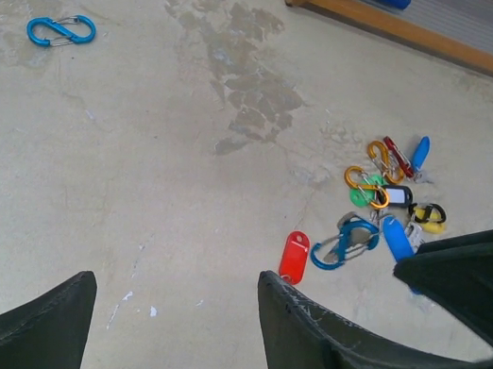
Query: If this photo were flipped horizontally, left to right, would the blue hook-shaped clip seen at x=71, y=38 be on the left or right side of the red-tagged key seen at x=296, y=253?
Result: right
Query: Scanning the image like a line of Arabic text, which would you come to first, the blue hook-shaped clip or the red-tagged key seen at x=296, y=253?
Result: the red-tagged key
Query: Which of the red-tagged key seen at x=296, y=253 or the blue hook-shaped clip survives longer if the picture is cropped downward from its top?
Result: the red-tagged key
